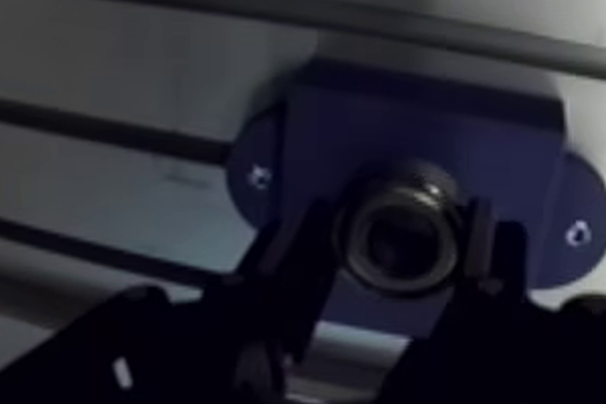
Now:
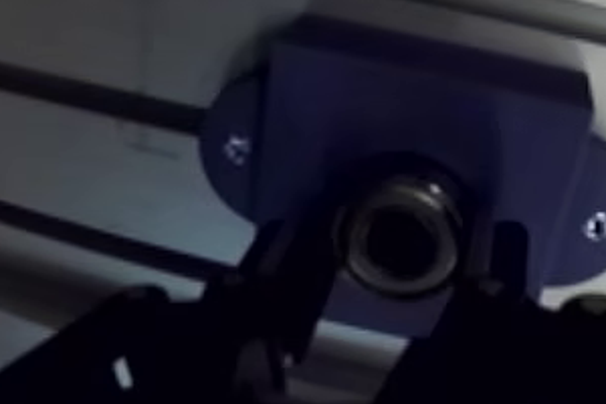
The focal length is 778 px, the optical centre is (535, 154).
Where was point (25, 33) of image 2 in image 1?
[65, 80]
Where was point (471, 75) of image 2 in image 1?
[462, 109]
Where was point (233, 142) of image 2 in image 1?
[256, 171]
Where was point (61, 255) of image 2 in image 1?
[102, 278]
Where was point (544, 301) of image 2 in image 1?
[542, 302]
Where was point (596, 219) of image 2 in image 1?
[577, 227]
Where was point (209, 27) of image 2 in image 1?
[232, 72]
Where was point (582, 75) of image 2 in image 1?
[559, 102]
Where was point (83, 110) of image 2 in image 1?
[121, 147]
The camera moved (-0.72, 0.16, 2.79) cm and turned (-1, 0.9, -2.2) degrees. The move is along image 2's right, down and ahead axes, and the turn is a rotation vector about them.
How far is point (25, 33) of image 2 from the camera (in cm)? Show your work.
In image 1: (65, 80)
Lens distortion: too large to triangulate
Depth ~ 18.8 cm
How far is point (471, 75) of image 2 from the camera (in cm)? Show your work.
In image 1: (462, 109)
Lens distortion: small
Without the rotation = (462, 109) rotated by (1, -0.9, 2.2) degrees = (452, 92)
Disparity in x = 452 - 471 = -19 px
Pixels from centre = 452 - 535 = -83 px
Depth = (focal length * move right - pixels from centre * move ahead) / disparity = (778 * (-0.72) - (-83) * 2.79) / (-19) = (-560.16 - (-231.57)) / (-19) = -328.59 / (-19) = 17.3 cm
